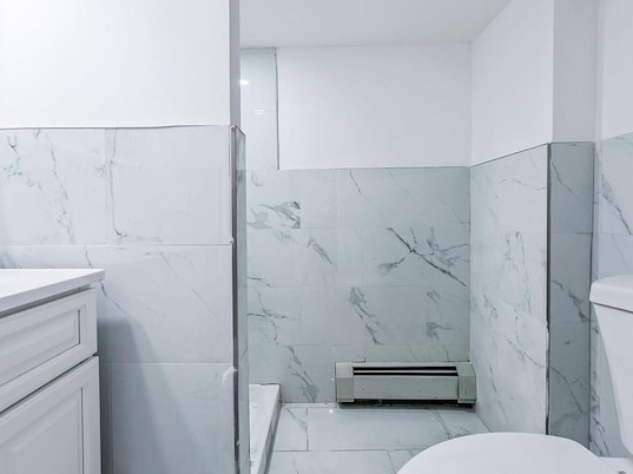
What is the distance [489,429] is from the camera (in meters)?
2.31

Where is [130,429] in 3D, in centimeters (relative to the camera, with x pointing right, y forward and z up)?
(-52, 121, -53)

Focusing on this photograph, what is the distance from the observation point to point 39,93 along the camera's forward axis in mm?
1186

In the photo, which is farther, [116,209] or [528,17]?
[528,17]

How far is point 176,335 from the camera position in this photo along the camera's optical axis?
1.20m

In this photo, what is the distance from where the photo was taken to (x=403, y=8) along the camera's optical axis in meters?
2.12

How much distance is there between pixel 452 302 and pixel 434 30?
60.3 inches

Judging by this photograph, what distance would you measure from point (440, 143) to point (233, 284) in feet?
5.96

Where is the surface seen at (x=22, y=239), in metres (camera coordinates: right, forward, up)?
(-0.81, 1.18, -0.01)

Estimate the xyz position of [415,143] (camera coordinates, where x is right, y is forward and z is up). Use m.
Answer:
(0.58, 2.58, 0.56)

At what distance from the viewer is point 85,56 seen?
3.87ft

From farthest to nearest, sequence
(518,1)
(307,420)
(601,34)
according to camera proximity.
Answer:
1. (307,420)
2. (518,1)
3. (601,34)

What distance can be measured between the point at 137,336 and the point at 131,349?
4 cm

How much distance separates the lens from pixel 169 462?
122 cm

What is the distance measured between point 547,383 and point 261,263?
5.03ft

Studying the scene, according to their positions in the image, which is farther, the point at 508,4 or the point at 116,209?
the point at 508,4

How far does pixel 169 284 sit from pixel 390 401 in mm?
1839

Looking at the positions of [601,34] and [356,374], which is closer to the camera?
[601,34]

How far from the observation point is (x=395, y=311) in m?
2.57

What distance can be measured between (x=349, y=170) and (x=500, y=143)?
0.81 m

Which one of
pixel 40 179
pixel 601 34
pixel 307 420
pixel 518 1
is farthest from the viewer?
pixel 307 420

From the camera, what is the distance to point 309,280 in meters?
2.56

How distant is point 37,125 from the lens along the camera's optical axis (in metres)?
1.19
